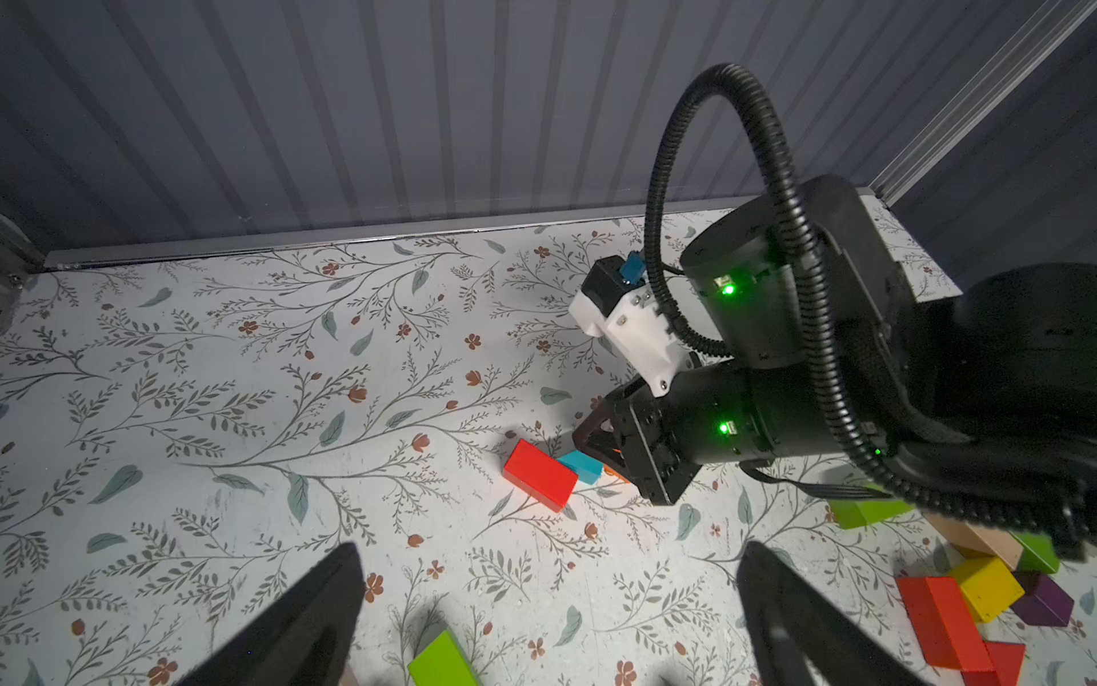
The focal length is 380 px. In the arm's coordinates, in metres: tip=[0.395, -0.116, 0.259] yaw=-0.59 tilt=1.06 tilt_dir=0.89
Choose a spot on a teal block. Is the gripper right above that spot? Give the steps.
Teal block: pixel (576, 461)
Spot straight below the gripper: (500, 598)
Error right in the picture ≈ 0.058 m
Error up in the picture ≈ 0.093 m
Picture right, in the arm's axes = (cos(yaw), sin(yaw)) = (cos(-0.59), sin(-0.59)) = (0.831, -0.556)
Picture up, in the arm's axes = (-sin(yaw), cos(yaw)) = (0.556, 0.831)
Move = error right * picture right + error up * picture up = 0.058 * (0.831, -0.556) + 0.093 * (0.556, 0.831) = (0.100, 0.045) m
Target = tip + move = (0.395, -0.116) + (0.100, 0.045) = (0.495, -0.071) m
Length of the move = sqrt(0.100^2 + 0.045^2) = 0.110 m
Lined up (within 0.02 m)? 0.110 >= 0.02, so no
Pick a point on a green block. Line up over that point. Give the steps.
Green block: pixel (443, 649)
Spot straight below the gripper: (500, 598)
Error right in the picture ≈ -0.037 m
Error up in the picture ≈ -0.027 m
Picture right, in the arm's axes = (cos(yaw), sin(yaw)) = (cos(-0.59), sin(-0.59)) = (0.831, -0.556)
Picture up, in the arm's axes = (-sin(yaw), cos(yaw)) = (0.556, 0.831)
Move = error right * picture right + error up * picture up = -0.037 * (0.831, -0.556) + (-0.027) * (0.556, 0.831) = (-0.046, -0.002) m
Target = tip + move = (0.395, -0.116) + (-0.046, -0.002) = (0.349, -0.118) m
Length of the move = sqrt((-0.046)^2 + (-0.002)^2) = 0.046 m
Already lined up (within 0.02 m)? 0.046 >= 0.02, so no
